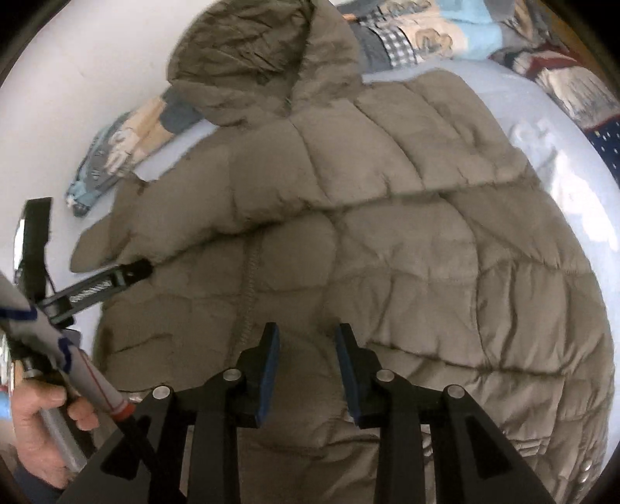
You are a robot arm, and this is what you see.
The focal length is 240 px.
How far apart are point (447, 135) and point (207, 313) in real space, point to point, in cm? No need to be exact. 25 cm.
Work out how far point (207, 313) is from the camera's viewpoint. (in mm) 162 mm.
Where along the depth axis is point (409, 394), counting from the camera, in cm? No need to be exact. 7 cm.
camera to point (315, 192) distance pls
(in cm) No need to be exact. 16 cm.
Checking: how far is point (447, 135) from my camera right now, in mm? 157 mm.
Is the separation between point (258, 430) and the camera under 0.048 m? No.
